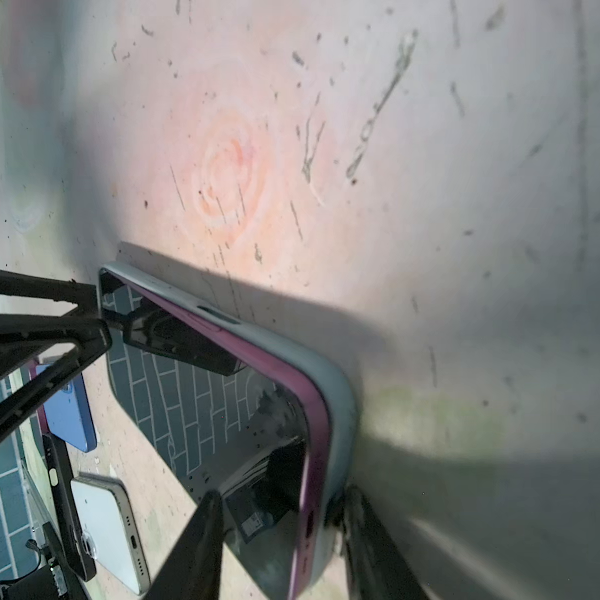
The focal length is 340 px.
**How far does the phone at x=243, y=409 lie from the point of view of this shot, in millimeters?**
Approx. 112 millimetres.

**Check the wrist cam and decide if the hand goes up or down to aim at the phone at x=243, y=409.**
Up.

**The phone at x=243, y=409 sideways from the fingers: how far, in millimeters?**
Left: 10 millimetres.

